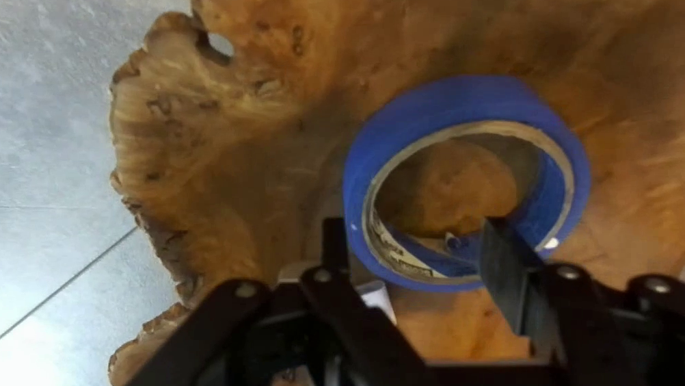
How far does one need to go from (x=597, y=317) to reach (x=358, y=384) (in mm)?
51

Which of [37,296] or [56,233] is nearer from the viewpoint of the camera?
[56,233]

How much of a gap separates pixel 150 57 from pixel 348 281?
0.283ft

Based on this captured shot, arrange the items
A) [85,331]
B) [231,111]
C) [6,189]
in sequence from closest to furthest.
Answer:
1. [231,111]
2. [6,189]
3. [85,331]

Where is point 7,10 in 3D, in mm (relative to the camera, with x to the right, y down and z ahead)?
(-126, -68, 183)

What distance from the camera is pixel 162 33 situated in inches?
5.50

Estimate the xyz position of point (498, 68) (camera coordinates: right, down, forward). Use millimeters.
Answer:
(59, -47, 193)

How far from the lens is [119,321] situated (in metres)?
0.282

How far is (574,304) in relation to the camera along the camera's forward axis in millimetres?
110

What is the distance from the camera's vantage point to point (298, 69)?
162mm

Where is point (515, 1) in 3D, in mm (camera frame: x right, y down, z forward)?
(59, -65, 173)

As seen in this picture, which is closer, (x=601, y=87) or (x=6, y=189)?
(x=601, y=87)

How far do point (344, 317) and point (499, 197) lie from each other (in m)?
0.146

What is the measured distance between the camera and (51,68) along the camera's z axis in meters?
0.197

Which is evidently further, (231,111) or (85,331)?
(85,331)

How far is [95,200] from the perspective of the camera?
0.234 metres

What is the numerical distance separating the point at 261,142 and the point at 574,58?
0.122m

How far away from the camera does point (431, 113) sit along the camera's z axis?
0.163 meters

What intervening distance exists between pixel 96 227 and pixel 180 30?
0.469ft

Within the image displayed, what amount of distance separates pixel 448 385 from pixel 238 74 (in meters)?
0.109

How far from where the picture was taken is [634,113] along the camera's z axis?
0.663 ft

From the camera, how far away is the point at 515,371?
95 millimetres

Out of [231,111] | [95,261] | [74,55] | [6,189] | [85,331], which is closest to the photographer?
[231,111]
